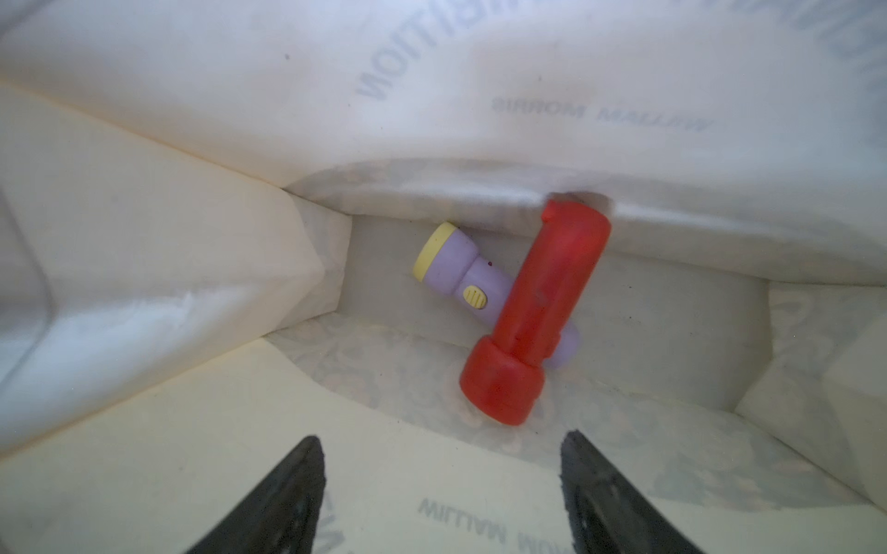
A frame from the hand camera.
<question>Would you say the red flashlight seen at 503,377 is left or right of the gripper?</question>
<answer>Right</answer>
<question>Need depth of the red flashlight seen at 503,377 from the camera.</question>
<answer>17.1 cm</answer>
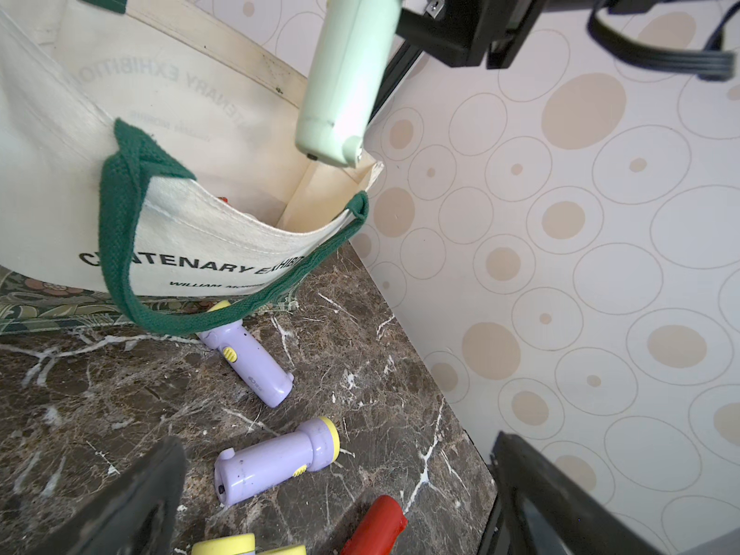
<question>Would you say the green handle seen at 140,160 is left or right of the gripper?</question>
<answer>Left</answer>
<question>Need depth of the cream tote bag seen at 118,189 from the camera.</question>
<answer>13.7 cm</answer>
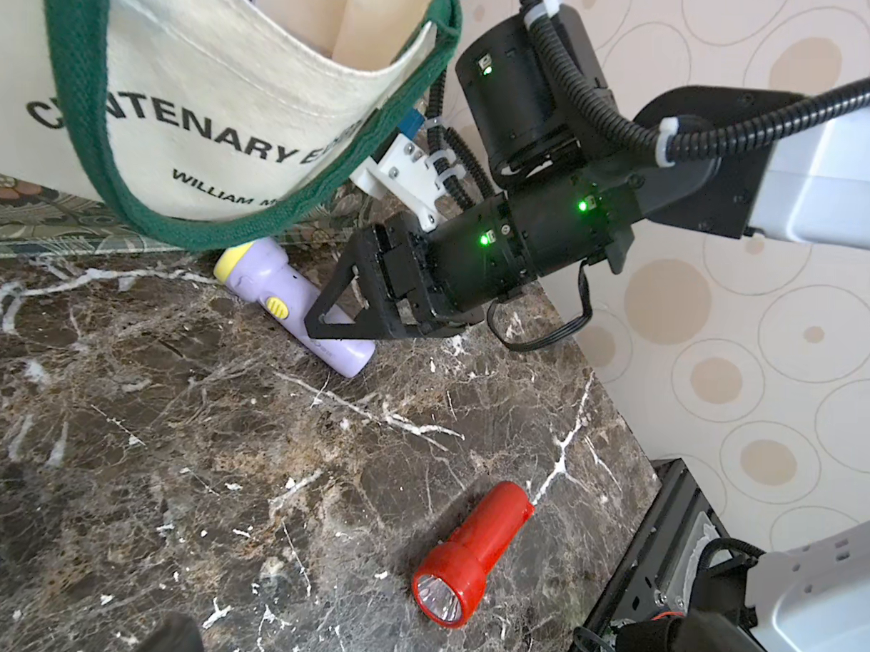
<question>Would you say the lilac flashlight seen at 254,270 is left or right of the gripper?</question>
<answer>Left</answer>
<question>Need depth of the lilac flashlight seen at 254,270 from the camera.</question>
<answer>33.4 cm</answer>
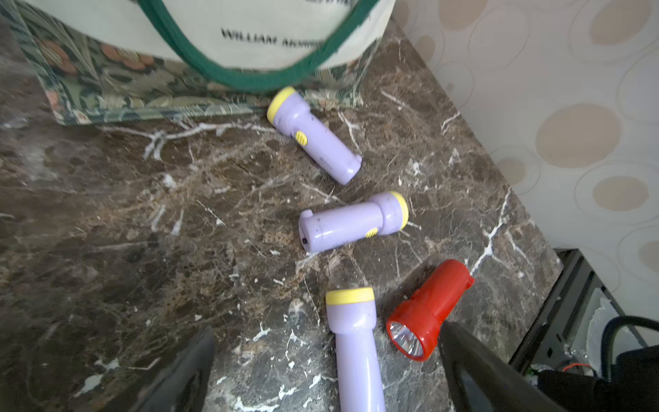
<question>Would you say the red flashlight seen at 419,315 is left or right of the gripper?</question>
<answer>Right</answer>
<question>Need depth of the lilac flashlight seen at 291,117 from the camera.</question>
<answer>25.9 cm</answer>
